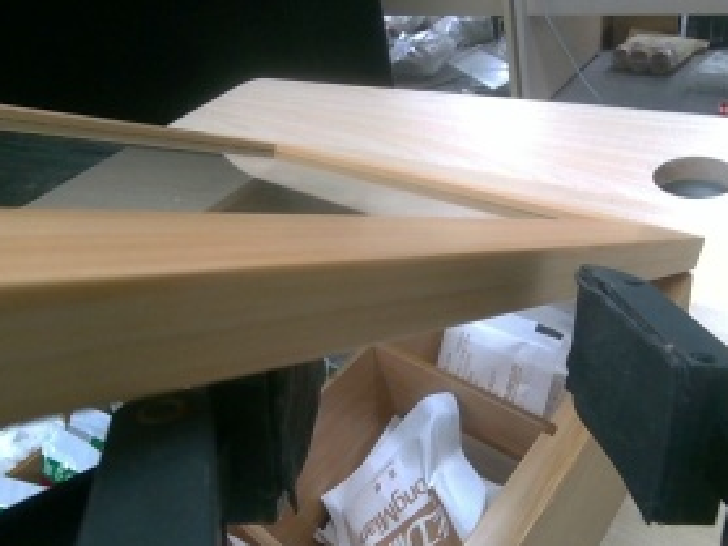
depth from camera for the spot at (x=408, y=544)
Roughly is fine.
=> 16 centimeters.
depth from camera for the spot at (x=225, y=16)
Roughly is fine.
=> 116 centimeters.
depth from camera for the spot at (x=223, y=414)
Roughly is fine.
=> 7 centimeters.
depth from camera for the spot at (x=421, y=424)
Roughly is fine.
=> 18 centimeters.
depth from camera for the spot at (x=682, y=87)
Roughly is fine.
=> 163 centimeters.
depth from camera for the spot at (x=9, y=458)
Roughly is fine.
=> 21 centimeters.
